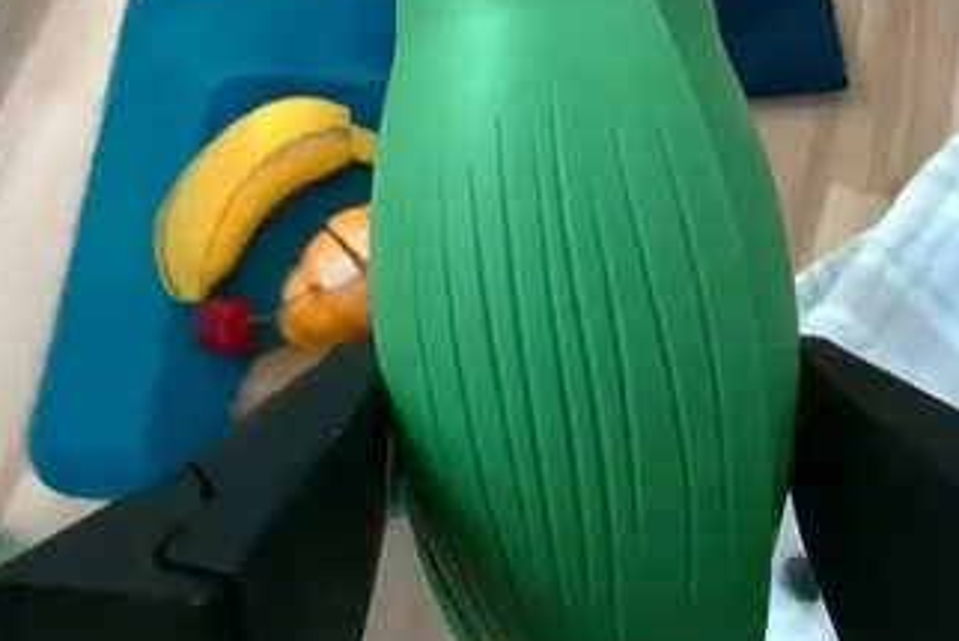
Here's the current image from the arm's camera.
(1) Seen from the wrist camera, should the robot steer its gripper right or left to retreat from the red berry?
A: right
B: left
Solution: A
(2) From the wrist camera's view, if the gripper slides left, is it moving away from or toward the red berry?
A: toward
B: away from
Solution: A
